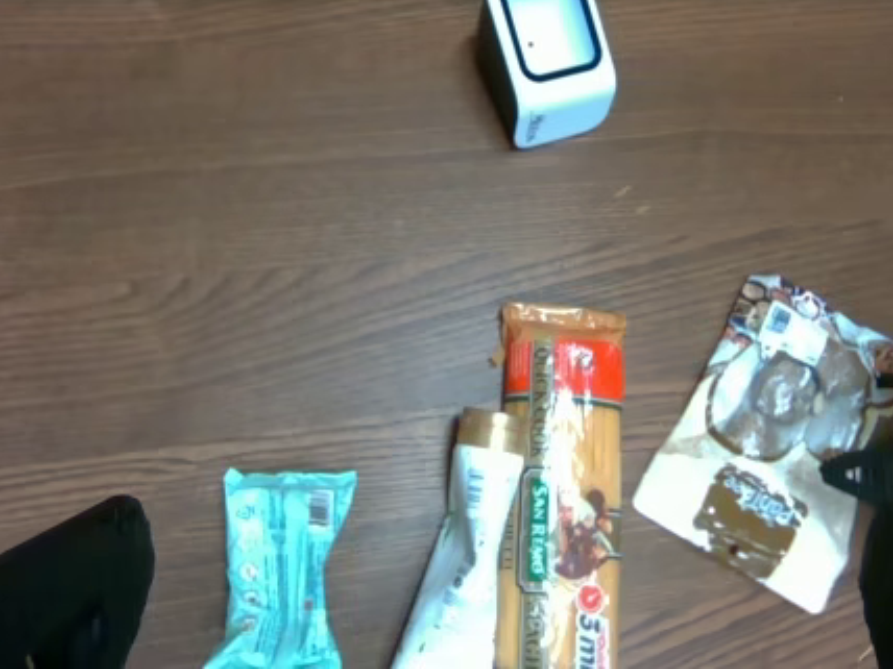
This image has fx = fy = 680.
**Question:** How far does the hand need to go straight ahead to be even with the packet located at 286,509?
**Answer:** 25.8 cm

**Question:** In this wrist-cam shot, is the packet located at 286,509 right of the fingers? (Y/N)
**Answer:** N

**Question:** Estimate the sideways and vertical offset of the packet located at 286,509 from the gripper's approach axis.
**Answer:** left by 13.3 cm / down by 24.2 cm

